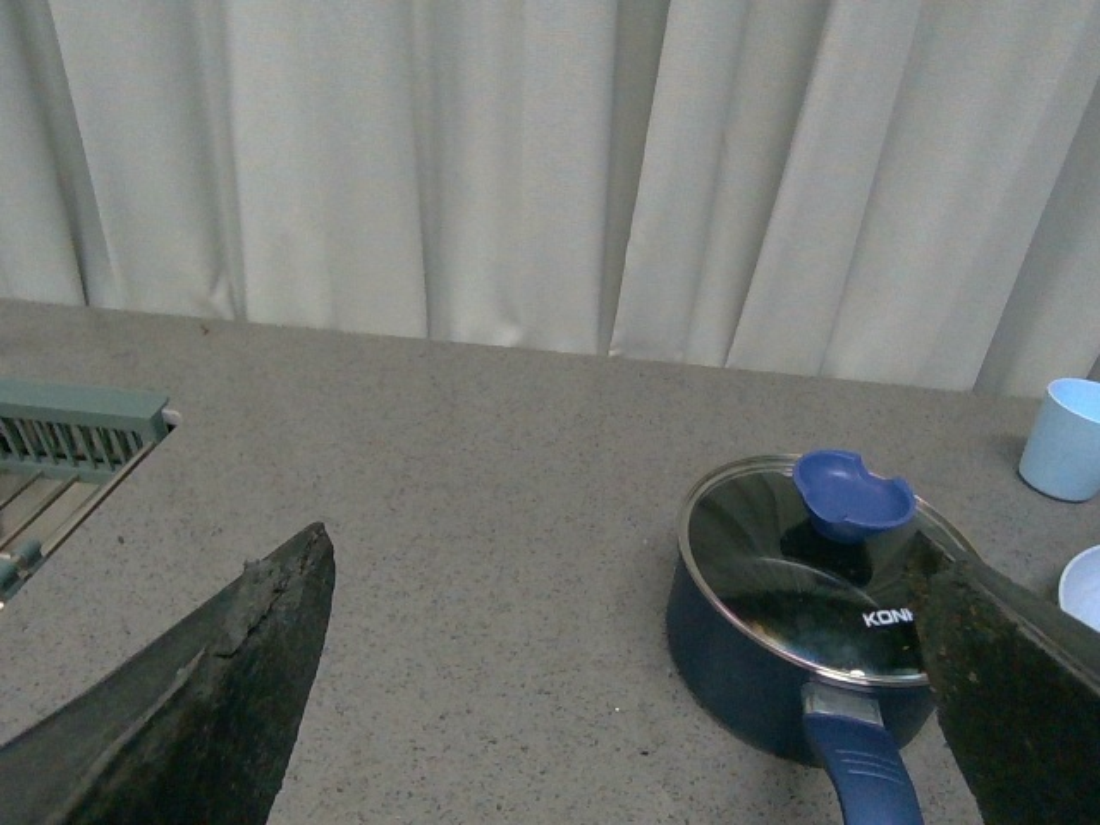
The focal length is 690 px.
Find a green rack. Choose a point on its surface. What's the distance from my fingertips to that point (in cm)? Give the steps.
Where the fingertips would meet: pixel (619, 547), depth ~ 10.2 cm
Green rack: pixel (71, 440), depth ~ 62.9 cm
Forward = object depth - fingertip depth = 62.9 - 10.2 = 52.7 cm
Right of the fingertips ~ -45.3 cm
Down from the fingertips ~ -0.2 cm
Distance = sqrt(forward**2 + right**2 + down**2) = sqrt(52.7**2 + (-45.3)**2 + (-0.2)**2) = 69.5 cm
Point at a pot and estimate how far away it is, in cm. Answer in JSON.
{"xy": [757, 660], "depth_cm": 33.9}
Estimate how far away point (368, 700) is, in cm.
38.5
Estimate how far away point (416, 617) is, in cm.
43.5
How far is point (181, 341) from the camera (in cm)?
71.7
